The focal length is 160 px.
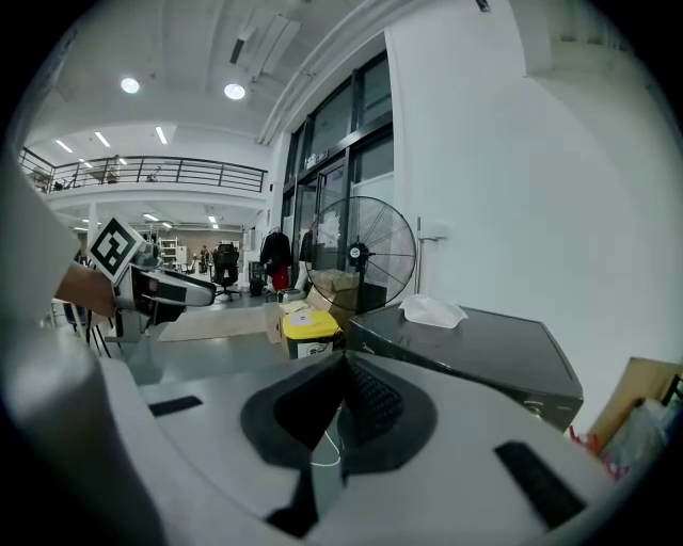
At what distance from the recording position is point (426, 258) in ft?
3.322

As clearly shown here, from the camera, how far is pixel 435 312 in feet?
1.443

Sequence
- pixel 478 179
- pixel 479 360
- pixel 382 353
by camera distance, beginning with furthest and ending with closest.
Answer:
pixel 478 179 > pixel 382 353 > pixel 479 360

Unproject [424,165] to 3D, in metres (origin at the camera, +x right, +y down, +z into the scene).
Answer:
(0.575, -0.778, 0.970)

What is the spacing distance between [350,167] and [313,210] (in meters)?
1.057

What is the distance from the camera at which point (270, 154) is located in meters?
4.425

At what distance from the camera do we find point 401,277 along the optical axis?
1.147 meters

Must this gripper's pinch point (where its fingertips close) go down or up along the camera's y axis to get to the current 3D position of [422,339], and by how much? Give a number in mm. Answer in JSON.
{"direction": "down", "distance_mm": 112}

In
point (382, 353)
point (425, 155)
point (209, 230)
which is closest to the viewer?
point (382, 353)

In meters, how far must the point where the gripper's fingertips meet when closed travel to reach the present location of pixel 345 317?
1.573

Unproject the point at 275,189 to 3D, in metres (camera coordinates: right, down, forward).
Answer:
(-1.826, -2.222, 3.793)

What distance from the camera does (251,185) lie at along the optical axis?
426.3 cm

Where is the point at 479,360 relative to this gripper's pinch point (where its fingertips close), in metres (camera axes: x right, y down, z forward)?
(0.282, 0.127, 0.139)

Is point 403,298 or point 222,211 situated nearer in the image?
point 403,298

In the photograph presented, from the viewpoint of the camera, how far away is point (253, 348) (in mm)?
1529

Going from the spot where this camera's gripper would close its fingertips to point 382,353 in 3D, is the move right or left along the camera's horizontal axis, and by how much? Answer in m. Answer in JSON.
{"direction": "right", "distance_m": 0.101}

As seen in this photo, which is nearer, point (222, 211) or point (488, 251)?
point (488, 251)

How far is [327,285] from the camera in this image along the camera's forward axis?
1565 millimetres

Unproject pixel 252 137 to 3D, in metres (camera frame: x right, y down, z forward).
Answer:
(-3.085, -4.550, 3.967)

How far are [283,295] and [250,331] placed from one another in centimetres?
73.3

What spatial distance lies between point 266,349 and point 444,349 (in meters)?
1.769

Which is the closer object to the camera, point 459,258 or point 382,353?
point 382,353

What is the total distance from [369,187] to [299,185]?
203.1 centimetres

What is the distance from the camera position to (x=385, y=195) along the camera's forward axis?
1635 mm

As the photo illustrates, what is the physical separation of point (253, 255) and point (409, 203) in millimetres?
4460

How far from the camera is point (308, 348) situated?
3.259 ft

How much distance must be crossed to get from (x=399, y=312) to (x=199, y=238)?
838.4 cm
